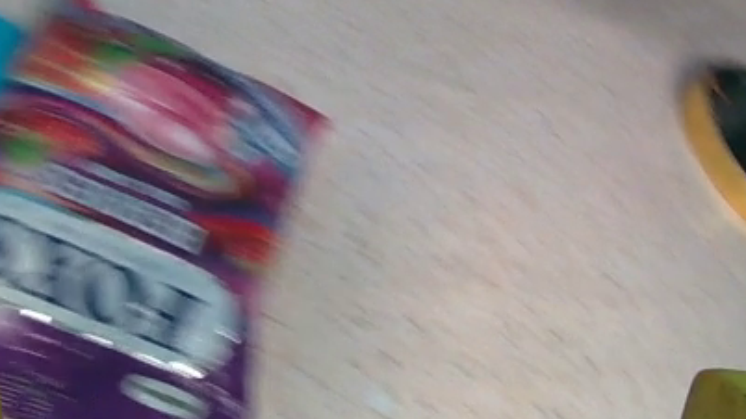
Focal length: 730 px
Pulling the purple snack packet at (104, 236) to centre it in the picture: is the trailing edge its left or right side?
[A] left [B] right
A
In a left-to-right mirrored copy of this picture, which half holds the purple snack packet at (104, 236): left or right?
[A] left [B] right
B
